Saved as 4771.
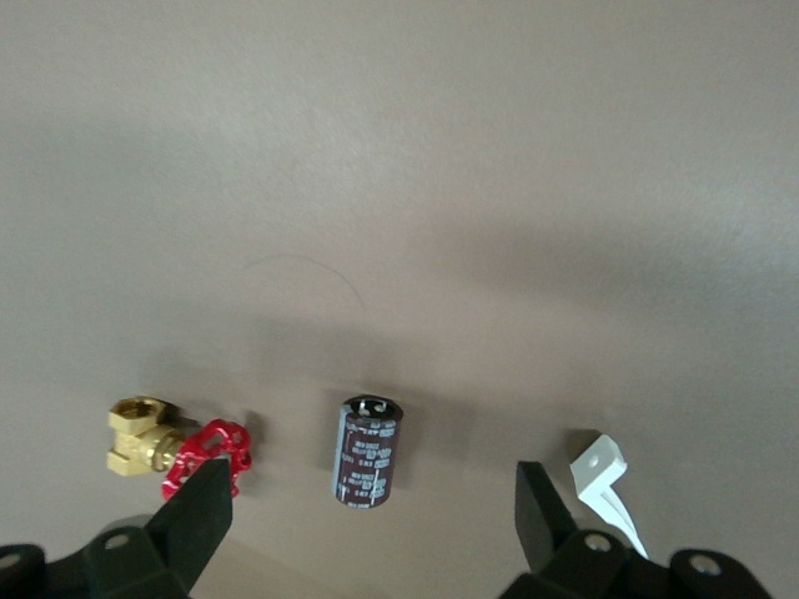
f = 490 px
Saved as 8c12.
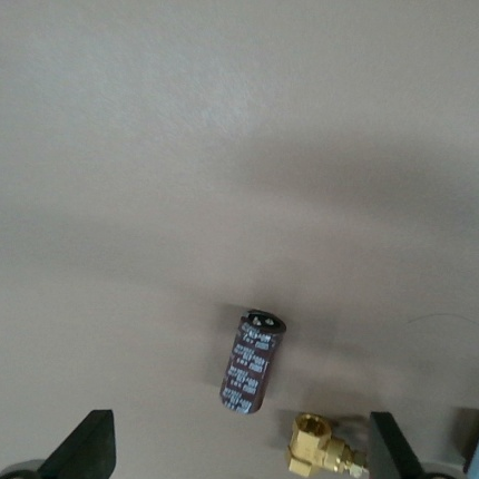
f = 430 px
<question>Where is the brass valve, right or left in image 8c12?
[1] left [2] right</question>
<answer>2</answer>
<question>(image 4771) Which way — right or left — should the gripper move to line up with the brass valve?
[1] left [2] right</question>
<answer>1</answer>
